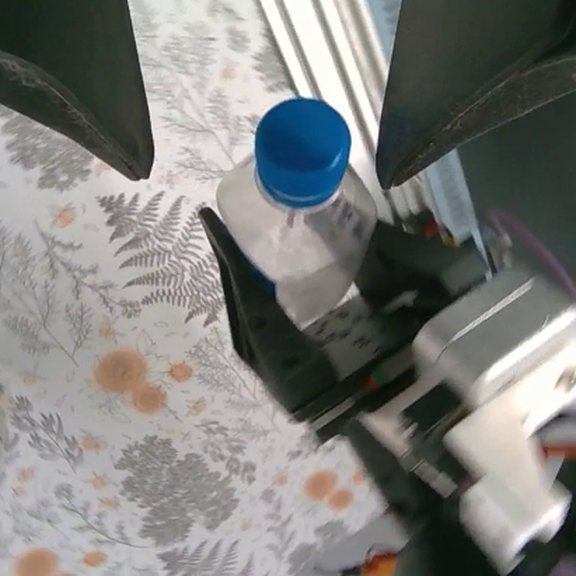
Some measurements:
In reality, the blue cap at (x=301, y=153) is 2.9 cm wide.
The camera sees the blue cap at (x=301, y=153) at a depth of 16.8 cm.
